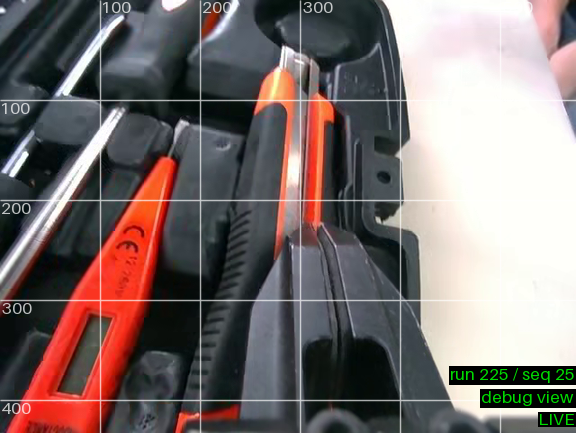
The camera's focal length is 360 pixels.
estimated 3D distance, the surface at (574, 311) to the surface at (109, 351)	15.3 centimeters.
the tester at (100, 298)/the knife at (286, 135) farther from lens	The knife.
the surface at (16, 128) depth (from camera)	10.9 centimeters.
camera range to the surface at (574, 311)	12.7 centimeters.
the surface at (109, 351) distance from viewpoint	8.2 centimeters.
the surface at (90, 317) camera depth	8.4 centimeters.
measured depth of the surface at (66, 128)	10.9 centimeters.
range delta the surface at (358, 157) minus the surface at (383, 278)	4.7 centimeters.
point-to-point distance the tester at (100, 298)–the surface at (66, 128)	5.8 centimeters.
